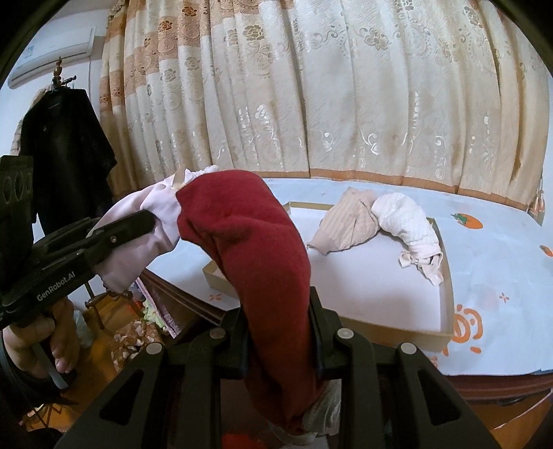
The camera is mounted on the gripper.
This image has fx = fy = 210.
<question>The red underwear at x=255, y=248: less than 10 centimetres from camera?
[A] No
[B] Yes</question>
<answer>[B]</answer>
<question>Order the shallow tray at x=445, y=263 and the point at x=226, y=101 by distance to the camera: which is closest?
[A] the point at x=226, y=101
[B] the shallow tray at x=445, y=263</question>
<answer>[B]</answer>
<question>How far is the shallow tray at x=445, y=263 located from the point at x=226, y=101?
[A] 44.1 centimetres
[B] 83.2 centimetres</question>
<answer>[B]</answer>
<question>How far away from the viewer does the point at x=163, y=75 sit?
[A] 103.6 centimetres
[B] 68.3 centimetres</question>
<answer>[B]</answer>
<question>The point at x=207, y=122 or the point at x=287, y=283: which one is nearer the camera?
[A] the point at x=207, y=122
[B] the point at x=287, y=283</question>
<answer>[B]</answer>
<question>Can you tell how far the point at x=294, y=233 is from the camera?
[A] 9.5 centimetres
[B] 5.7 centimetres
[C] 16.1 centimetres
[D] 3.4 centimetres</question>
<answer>[A]</answer>
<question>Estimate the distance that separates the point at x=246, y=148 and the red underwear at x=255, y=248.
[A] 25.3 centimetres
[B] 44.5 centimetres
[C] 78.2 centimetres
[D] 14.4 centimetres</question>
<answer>[C]</answer>
